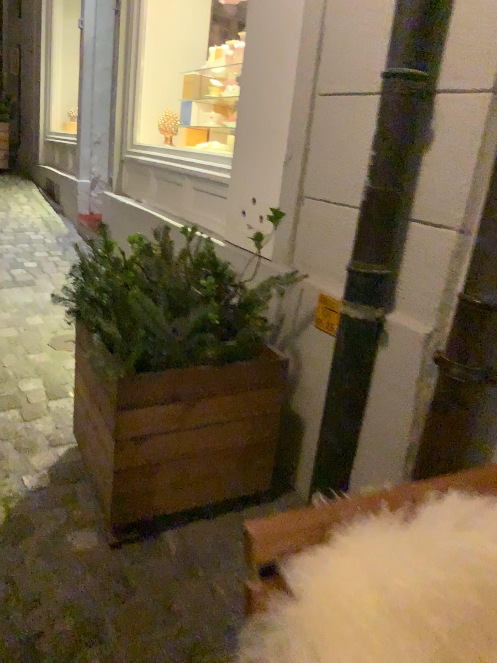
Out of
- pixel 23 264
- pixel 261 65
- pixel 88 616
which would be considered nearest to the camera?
pixel 88 616

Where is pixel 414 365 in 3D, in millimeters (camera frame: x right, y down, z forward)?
(432, 106, 1431)

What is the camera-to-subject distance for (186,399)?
5.02 feet

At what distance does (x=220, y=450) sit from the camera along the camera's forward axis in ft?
5.44

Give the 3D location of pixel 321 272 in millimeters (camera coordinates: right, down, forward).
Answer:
(235, -168, 1771)

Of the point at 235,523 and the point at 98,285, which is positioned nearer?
the point at 98,285

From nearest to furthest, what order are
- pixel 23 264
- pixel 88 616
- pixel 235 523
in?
pixel 88 616, pixel 235 523, pixel 23 264

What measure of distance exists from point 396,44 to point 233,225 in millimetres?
1111

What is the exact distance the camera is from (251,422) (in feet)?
5.50

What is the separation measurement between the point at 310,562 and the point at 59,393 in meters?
1.85

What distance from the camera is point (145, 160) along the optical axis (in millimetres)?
3232

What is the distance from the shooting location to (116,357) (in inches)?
55.7

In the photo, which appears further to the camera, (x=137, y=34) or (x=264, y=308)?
(x=137, y=34)

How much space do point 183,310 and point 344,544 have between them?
1.10 metres

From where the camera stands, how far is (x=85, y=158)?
177 inches

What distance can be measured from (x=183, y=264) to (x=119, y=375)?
461 millimetres

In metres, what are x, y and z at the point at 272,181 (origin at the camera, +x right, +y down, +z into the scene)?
(0.09, -0.52, 2.03)

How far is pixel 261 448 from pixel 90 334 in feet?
2.13

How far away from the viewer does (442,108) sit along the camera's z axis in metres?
1.34

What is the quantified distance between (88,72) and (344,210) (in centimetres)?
342

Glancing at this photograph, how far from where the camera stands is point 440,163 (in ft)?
4.46

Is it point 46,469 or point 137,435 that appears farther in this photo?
point 46,469

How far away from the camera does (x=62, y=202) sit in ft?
16.2
